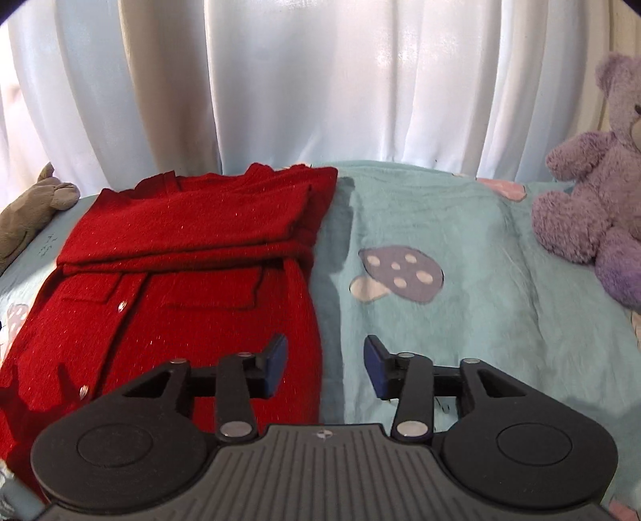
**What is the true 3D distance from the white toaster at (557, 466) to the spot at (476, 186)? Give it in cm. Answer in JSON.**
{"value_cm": null}

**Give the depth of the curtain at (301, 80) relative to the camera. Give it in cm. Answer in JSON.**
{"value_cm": 42.1}

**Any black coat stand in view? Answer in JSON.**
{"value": false}

